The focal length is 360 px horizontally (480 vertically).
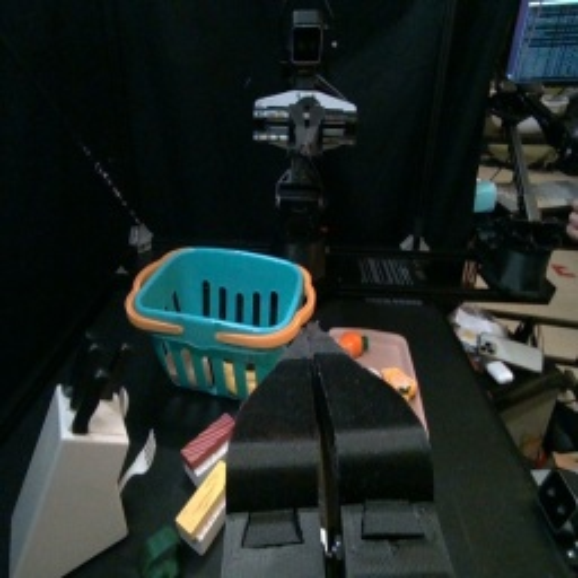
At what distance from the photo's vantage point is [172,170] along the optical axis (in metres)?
0.903

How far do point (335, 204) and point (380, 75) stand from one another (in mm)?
245

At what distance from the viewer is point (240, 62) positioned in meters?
0.812

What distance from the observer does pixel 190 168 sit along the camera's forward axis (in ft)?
2.942

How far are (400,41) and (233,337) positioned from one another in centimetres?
64.8

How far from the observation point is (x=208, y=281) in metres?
0.633

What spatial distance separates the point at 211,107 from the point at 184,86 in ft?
0.231

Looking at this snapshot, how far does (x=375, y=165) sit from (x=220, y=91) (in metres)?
0.398

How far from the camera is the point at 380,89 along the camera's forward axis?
0.814 m

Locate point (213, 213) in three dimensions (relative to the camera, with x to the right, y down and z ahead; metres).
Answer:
(-0.203, -0.155, 0.936)

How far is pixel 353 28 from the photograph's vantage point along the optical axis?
777 millimetres

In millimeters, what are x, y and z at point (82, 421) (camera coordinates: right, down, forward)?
(-187, 87, 316)

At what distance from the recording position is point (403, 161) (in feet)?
2.836

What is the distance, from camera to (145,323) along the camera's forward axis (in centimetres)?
48.3

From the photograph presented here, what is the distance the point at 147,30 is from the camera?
0.800 meters

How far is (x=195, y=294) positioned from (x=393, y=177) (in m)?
0.540

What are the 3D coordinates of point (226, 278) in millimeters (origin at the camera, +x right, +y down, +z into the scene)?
(-112, -17, 627)

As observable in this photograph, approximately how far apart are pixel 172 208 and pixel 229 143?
0.677 ft
